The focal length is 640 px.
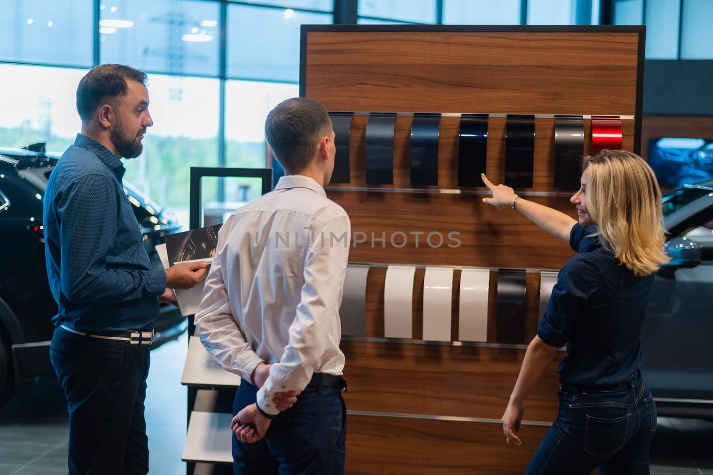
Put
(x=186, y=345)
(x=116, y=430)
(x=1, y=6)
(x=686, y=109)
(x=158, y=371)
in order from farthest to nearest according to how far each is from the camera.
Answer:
1. (x=686, y=109)
2. (x=1, y=6)
3. (x=186, y=345)
4. (x=158, y=371)
5. (x=116, y=430)

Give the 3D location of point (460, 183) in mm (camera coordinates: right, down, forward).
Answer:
(381, -196, 2367)

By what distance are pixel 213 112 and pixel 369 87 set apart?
248 inches

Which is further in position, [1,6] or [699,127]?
[699,127]

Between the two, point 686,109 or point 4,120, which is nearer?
point 4,120

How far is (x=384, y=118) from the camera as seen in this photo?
2.41 meters

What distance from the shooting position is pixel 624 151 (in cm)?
173

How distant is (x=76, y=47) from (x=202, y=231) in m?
6.57

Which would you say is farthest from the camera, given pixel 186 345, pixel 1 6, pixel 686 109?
pixel 686 109

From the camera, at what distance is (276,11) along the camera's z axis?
8547 millimetres

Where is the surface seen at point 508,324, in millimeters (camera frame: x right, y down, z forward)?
(552, 317, 2338)

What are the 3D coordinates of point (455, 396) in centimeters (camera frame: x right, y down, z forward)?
(38, 61, 246)

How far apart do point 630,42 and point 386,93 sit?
897mm

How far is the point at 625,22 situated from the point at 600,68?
875 centimetres

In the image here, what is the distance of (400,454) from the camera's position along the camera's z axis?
8.23 ft

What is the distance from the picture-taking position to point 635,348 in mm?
1744

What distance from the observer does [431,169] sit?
7.77 ft

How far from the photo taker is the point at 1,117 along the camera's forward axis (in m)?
7.69

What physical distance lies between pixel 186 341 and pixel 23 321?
253 centimetres

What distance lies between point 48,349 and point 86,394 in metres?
2.05

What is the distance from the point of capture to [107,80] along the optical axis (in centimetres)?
190

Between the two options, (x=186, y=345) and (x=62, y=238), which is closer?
(x=62, y=238)

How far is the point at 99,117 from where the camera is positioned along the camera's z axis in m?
1.92
